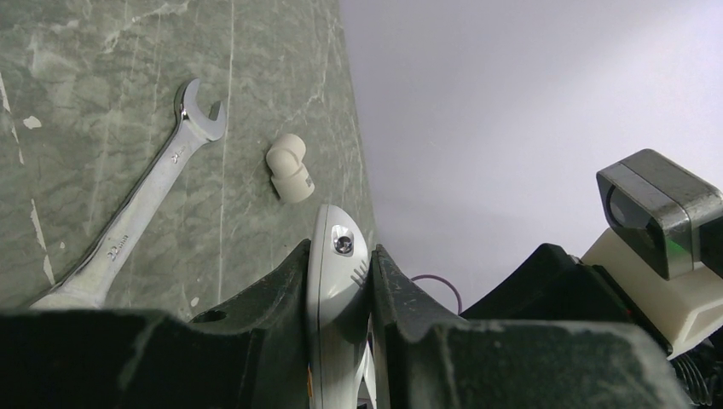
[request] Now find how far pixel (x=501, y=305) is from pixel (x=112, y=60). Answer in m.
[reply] Best guess: 0.266 m.
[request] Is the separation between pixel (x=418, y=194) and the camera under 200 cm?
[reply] Yes.
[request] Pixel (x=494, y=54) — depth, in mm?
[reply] Pixel (x=494, y=54) sits about 673 mm away.
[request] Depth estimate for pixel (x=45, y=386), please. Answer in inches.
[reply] Close to 1.2 in.
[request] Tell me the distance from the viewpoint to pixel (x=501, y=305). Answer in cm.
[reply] About 19.0 cm.
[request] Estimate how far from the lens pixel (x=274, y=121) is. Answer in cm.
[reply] About 40.3 cm.
